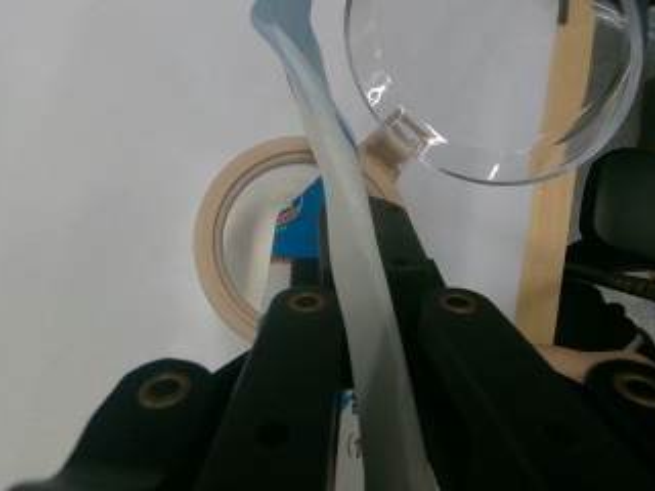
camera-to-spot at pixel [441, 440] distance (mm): 68
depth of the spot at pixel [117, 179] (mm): 237
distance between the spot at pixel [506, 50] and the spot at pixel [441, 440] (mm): 300
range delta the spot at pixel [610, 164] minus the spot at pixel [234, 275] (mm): 114
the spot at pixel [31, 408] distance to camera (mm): 213
